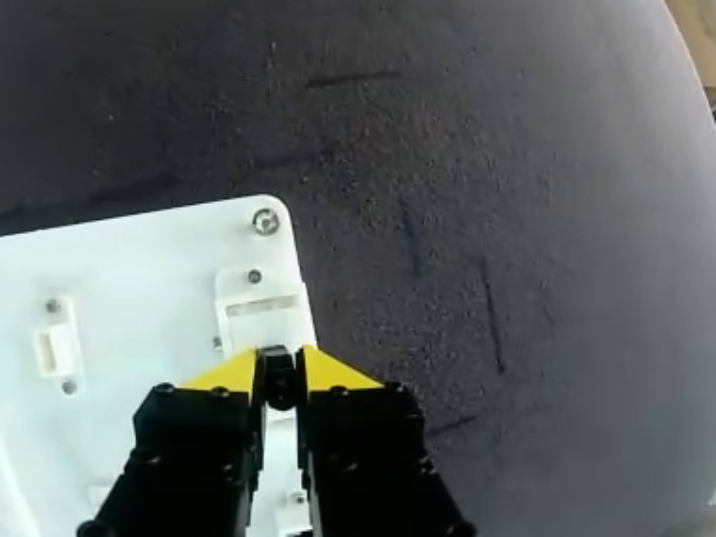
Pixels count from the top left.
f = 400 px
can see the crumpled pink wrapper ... No
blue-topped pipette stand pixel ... Not visible
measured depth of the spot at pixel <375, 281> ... 16 centimeters
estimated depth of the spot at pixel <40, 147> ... 12 centimeters
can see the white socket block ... Yes
